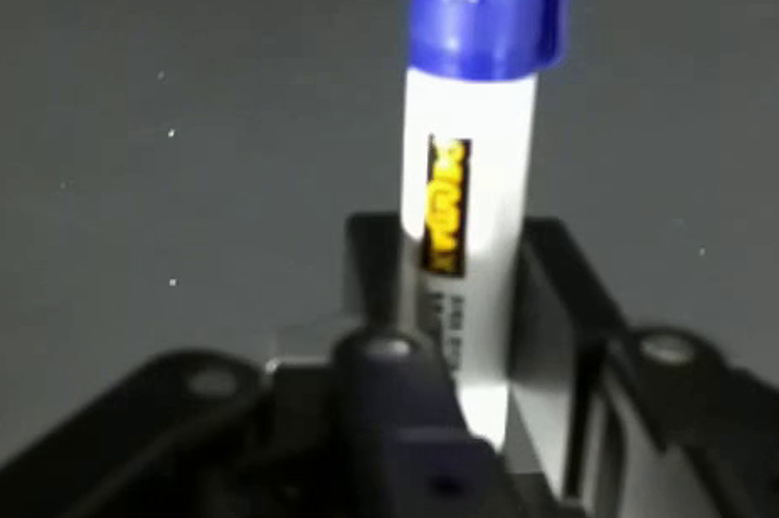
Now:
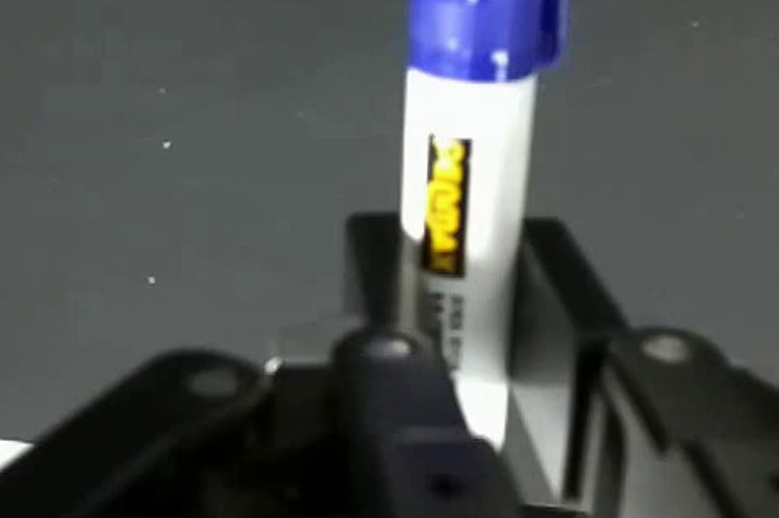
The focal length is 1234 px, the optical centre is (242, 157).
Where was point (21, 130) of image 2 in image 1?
[20, 137]
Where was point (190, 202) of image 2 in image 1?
[202, 192]
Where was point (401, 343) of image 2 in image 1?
on the gripper
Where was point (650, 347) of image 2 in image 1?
on the gripper
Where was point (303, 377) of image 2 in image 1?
on the gripper
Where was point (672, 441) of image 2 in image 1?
on the gripper
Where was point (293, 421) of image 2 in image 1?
on the gripper
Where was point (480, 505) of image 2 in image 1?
on the gripper
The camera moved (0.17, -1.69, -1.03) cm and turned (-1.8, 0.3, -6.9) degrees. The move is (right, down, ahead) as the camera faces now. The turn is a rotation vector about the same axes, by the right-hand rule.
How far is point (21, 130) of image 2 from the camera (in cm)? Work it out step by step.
Match in image 1: (20, 137)
Lens distortion: small
Without the rotation = (20, 137) rotated by (1.8, -0.3, 6.9) degrees = (19, 71)
Disparity in y = 71 - 130 = -59 px
Pixels from centre = 71 - 157 = -86 px
Depth = (focal length · move down - pixels from centre · move ahead) / disparity = (1234 · (-1.69) - (-86) · (-1.03)) / (-59) = (-2085.46 - 88.58) / (-59) = -2174.04 / (-59) = 36.8 cm
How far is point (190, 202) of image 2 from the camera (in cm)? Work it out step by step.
Match in image 1: (202, 192)
Lens distortion: small
Without the rotation = (202, 192) rotated by (1.8, -0.3, 6.9) degrees = (194, 148)
Disparity in y = 148 - 202 = -54 px
Pixels from centre = 148 - 157 = -9 px
Depth = (focal length · move down - pixels from centre · move ahead) / disparity = (1234 · (-1.69) - (-9) · (-1.03)) / (-54) = (-2085.46 - 9.27) / (-54) = -2094.73 / (-54) = 38.8 cm
